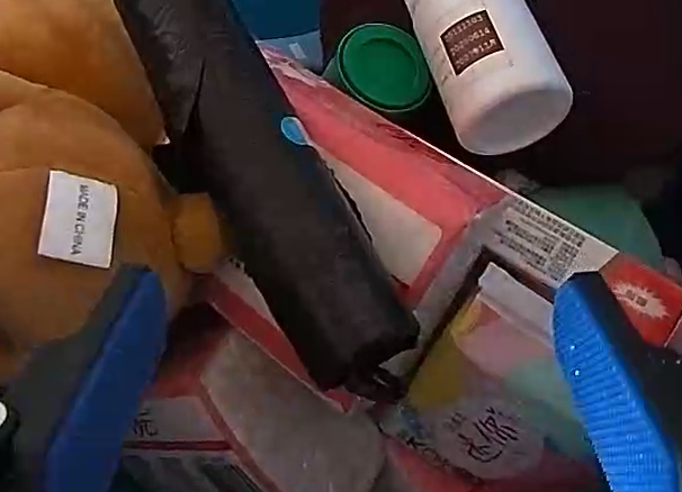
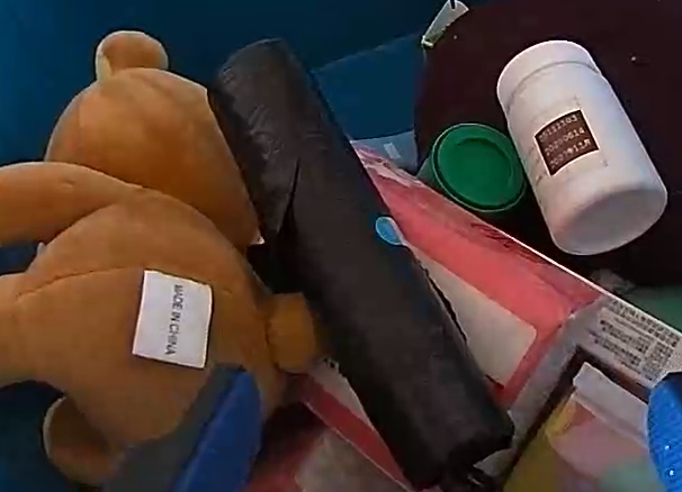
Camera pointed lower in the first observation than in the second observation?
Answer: Yes.
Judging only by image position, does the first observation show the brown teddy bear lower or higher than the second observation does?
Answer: Higher.
